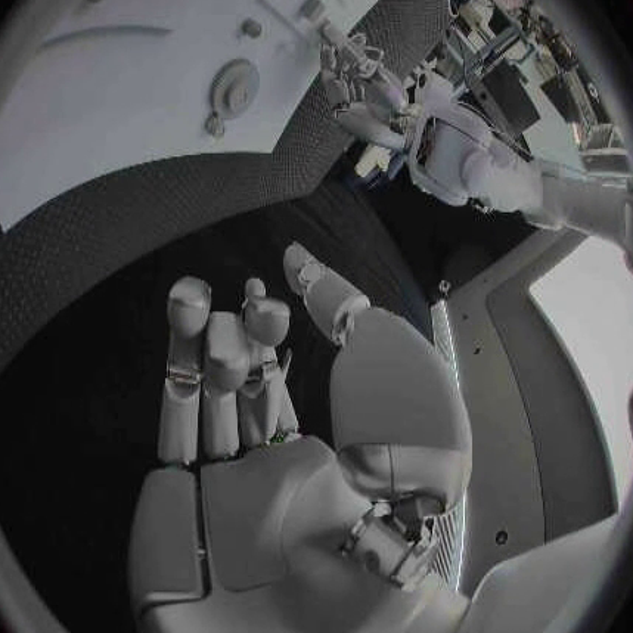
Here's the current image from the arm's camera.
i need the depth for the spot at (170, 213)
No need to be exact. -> 22 cm
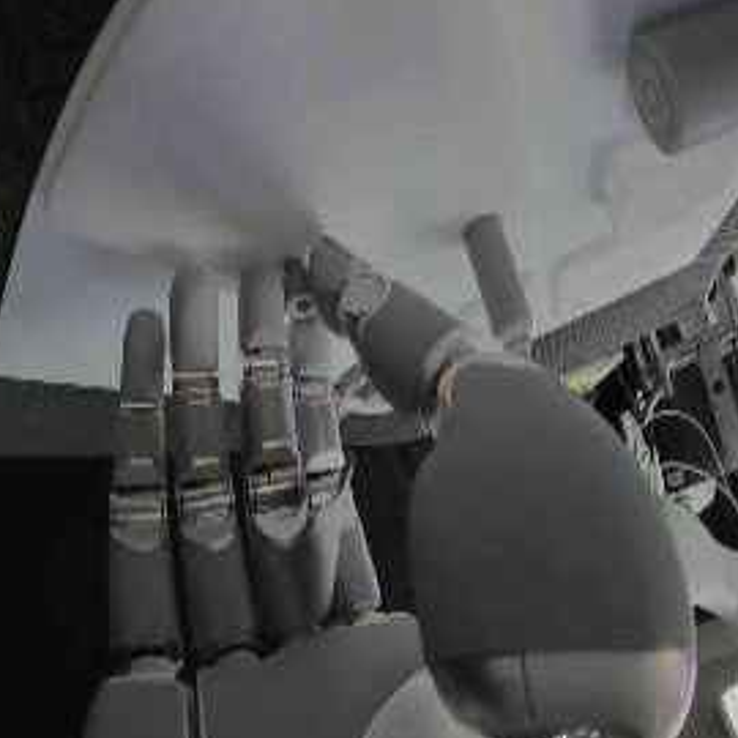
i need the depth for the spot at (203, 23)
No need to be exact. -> 5 cm
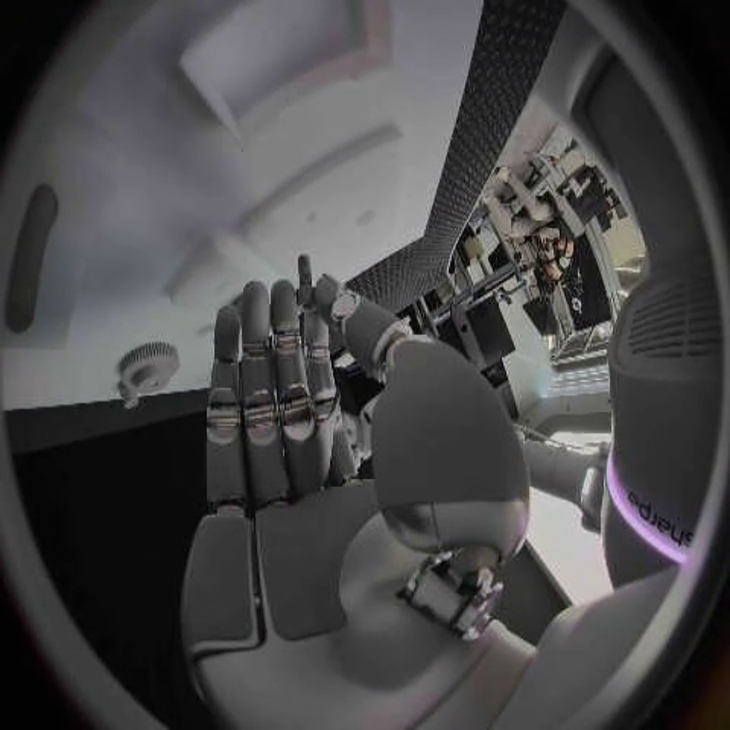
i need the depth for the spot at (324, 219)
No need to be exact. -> 14 cm
